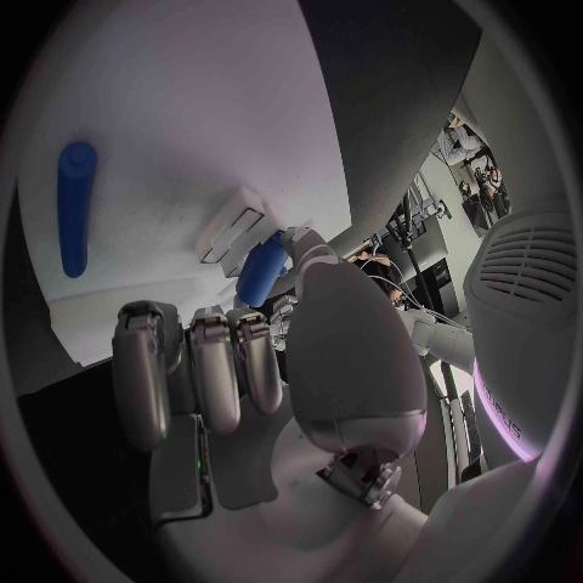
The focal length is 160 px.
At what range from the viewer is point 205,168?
66 millimetres

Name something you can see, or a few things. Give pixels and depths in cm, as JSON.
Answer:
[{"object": "raised rectangular socket", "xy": [230, 237], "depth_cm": 11.0}, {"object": "blue stub", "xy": [261, 273], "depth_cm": 13.4}]

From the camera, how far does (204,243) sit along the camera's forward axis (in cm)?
10.9

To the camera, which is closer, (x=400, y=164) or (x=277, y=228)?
(x=277, y=228)

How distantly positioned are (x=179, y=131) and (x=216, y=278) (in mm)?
160

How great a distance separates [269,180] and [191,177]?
0.051m

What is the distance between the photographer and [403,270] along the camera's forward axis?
3.989 feet

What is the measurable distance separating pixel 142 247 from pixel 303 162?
0.115m

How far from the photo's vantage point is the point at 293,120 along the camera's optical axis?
2.61 inches

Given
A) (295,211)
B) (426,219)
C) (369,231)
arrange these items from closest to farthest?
(295,211), (369,231), (426,219)

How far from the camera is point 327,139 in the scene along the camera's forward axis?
8.7cm

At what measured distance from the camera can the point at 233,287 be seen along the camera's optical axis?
0.797 feet

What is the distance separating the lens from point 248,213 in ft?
0.312

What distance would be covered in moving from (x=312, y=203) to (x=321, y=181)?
2.8 centimetres

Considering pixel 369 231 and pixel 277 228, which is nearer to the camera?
pixel 277 228

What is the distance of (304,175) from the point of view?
0.111 m

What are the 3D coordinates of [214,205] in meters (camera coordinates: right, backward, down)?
(-0.046, -0.092, -0.043)

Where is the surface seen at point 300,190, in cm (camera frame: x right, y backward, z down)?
(1.1, -12.6, -6.7)
